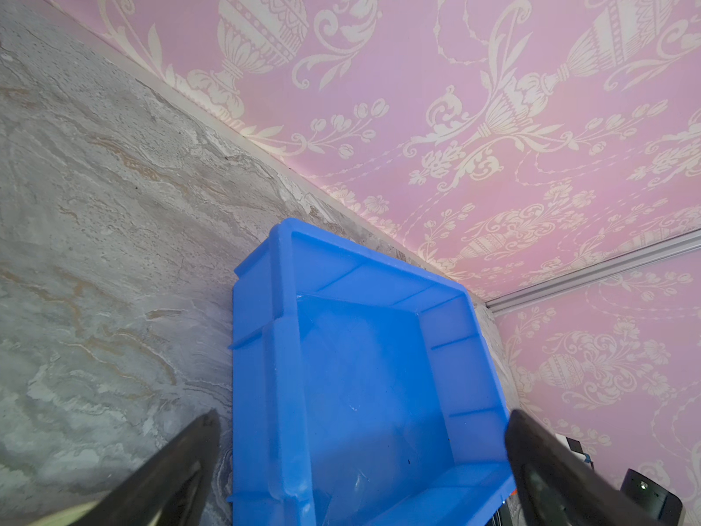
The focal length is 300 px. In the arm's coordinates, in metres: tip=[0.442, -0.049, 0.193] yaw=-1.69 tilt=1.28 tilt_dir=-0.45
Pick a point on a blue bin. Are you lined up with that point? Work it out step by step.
Blue bin: pixel (373, 417)
Where the gripper would land, going straight down: (152, 470)
Error right in the picture ≈ 0.207 m
Error up in the picture ≈ 0.059 m
Picture right, in the arm's axes = (cos(yaw), sin(yaw)) = (cos(-1.69), sin(-1.69)) = (-0.119, -0.993)
Picture up, in the arm's axes = (-sin(yaw), cos(yaw)) = (0.993, -0.119)
Move = error right × picture right + error up × picture up = 0.207 × (-0.119, -0.993) + 0.059 × (0.993, -0.119) = (0.034, -0.213) m
New position = tip + move = (0.442, -0.049) + (0.034, -0.213) = (0.476, -0.262) m
Length of the move = √(0.034² + (-0.213)²) = 0.216 m
Lined up (within 0.02 m)? 0.216 ≥ 0.02, so no
